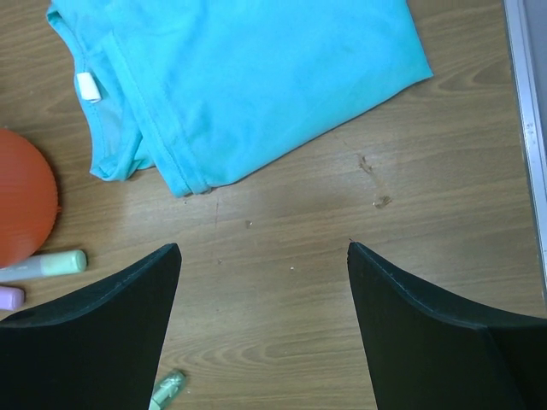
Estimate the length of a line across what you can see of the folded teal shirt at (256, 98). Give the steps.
Actual size ≈ 29.8 cm
Edge pixels: (79, 98), (389, 98)
Size in pixels = 389 − 79 = 310 px
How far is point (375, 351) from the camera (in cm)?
10.9
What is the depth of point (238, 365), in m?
0.330
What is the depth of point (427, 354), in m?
0.071
